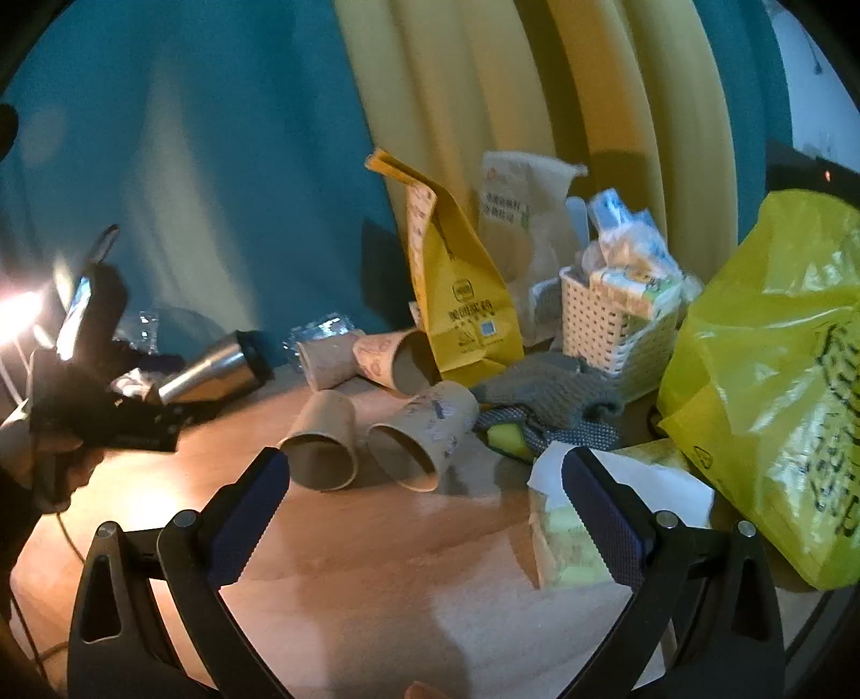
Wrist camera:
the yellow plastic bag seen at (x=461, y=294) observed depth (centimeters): 31
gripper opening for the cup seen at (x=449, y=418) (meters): 0.05
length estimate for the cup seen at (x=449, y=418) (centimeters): 10
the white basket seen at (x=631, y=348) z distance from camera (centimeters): 24
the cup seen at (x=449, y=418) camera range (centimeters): 26
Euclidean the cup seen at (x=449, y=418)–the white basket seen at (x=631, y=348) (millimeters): 167
